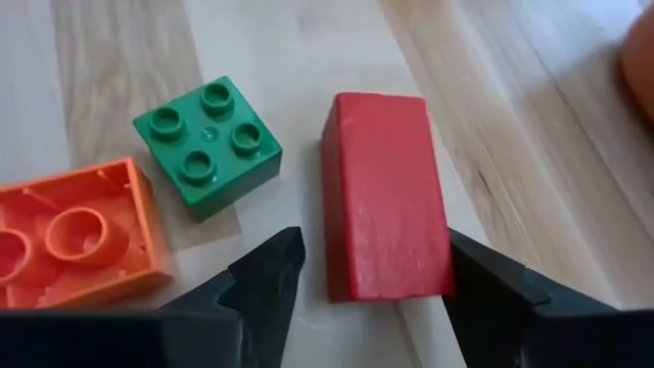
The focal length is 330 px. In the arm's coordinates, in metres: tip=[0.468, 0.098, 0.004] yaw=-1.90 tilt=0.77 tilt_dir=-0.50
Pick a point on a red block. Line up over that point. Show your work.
Red block: pixel (386, 234)
Spot straight below the gripper: (362, 243)
Gap right in the picture ≈ -0.001 m
Gap up in the picture ≈ -0.004 m
Picture right, in the arm's axes = (cos(yaw), sin(yaw)) = (cos(-1.90), sin(-1.90)) = (-0.323, -0.946)
Picture up, in the arm's axes = (-sin(yaw), cos(yaw)) = (0.946, -0.323)
Move = gap right · picture right + gap up · picture up = -0.001 · (-0.323, -0.946) + (-0.004) · (0.946, -0.323) = (-0.003, 0.002) m
Goal = tip + move = (0.468, 0.098) + (-0.003, 0.002) = (0.465, 0.100) m
Distance to move = √((-0.003)² + 0.002²) = 0.004 m
Lined up before moving (within 0.02 m)? 0.004 < 0.02, so yes
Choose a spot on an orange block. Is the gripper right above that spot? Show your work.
Orange block: pixel (85, 255)
Spot straight below the gripper: (362, 243)
Gap right in the picture ≈ -0.072 m
Gap up in the picture ≈ -0.011 m
Picture right, in the arm's axes = (cos(yaw), sin(yaw)) = (cos(-1.90), sin(-1.90)) = (-0.323, -0.946)
Picture up, in the arm's axes = (-sin(yaw), cos(yaw)) = (0.946, -0.323)
Move = gap right · picture right + gap up · picture up = -0.072 · (-0.323, -0.946) + (-0.011) · (0.946, -0.323) = (0.013, 0.072) m
Goal = tip + move = (0.468, 0.098) + (0.013, 0.072) = (0.481, 0.170) m
Distance to move = √(0.013² + 0.072²) = 0.073 m
Lined up (within 0.02 m)? 0.073 ≥ 0.02, so no
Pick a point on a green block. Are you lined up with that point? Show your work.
Green block: pixel (212, 143)
Spot straight below the gripper: (362, 243)
Gap right in the picture ≈ -0.048 m
Gap up in the picture ≈ 0.023 m
Picture right, in the arm's axes = (cos(yaw), sin(yaw)) = (cos(-1.90), sin(-1.90)) = (-0.323, -0.946)
Picture up, in the arm's axes = (-sin(yaw), cos(yaw)) = (0.946, -0.323)
Move = gap right · picture right + gap up · picture up = -0.048 · (-0.323, -0.946) + 0.023 · (0.946, -0.323) = (0.037, 0.038) m
Goal = tip + move = (0.468, 0.098) + (0.037, 0.038) = (0.505, 0.136) m
Distance to move = √(0.037² + 0.038²) = 0.053 m
Lined up (within 0.02 m)? 0.053 ≥ 0.02, so no
